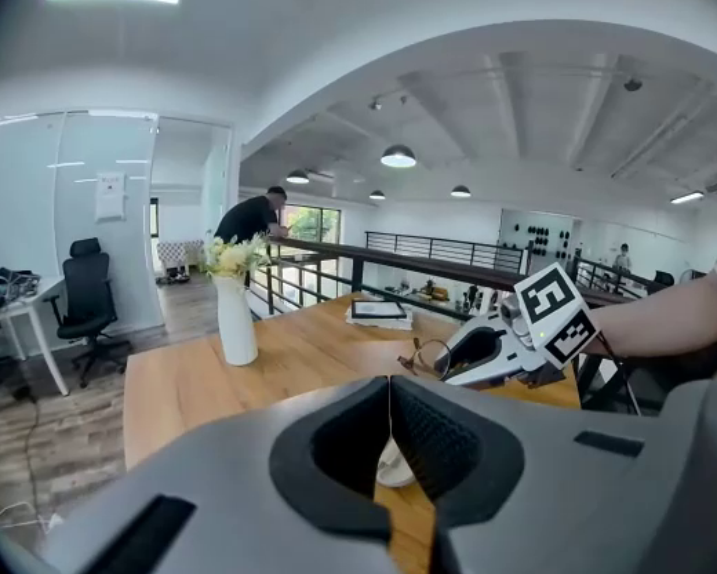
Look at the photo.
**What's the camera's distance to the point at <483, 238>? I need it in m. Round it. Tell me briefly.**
It's roughly 6.6 meters from the lens.

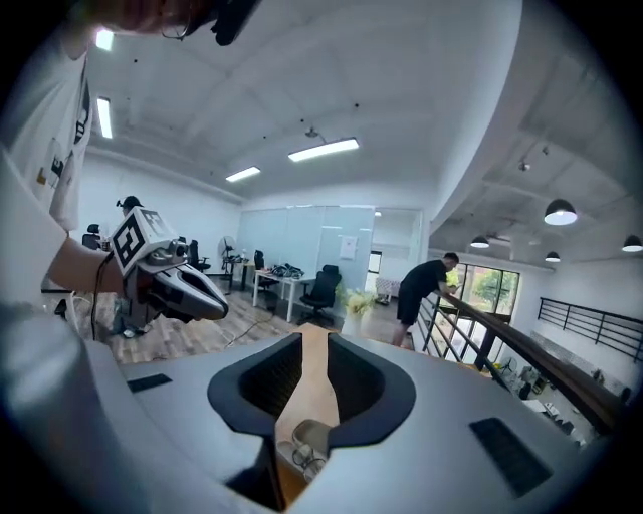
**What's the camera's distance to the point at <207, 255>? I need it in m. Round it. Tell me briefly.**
It's roughly 4.1 meters from the lens.

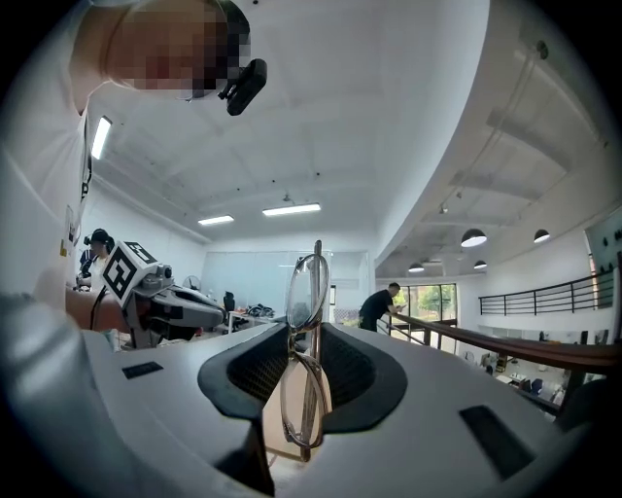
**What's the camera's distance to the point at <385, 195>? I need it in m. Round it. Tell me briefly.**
It's roughly 2.5 meters from the lens.

